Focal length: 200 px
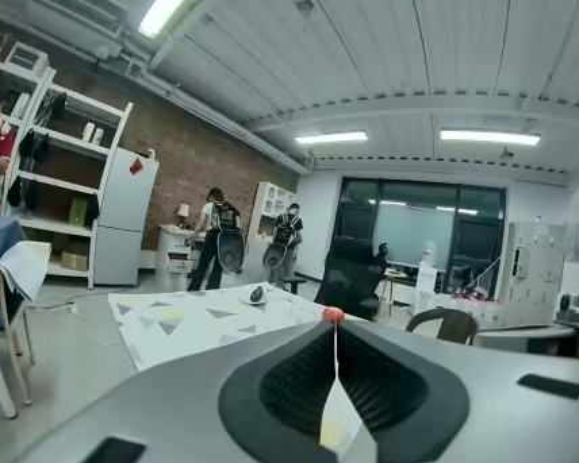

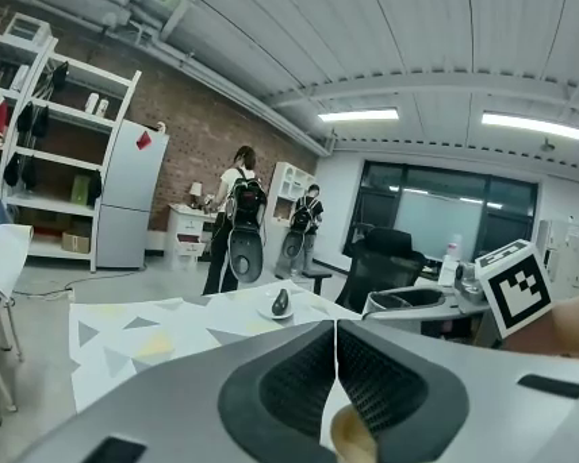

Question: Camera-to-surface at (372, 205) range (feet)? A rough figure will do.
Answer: 13 ft

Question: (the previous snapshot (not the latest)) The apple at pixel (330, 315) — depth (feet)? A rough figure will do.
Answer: 2 ft

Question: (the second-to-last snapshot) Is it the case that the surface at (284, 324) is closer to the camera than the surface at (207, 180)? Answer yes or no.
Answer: yes

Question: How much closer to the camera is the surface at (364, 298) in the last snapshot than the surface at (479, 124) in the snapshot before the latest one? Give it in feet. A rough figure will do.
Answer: 2 ft

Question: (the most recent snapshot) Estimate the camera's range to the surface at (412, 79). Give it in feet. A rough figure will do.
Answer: 5 ft

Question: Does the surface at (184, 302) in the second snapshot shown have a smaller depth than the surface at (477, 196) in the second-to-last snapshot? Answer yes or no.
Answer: yes

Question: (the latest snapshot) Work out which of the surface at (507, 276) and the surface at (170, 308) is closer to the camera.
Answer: the surface at (507, 276)

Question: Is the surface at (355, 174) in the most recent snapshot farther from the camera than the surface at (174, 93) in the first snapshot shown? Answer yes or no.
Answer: yes

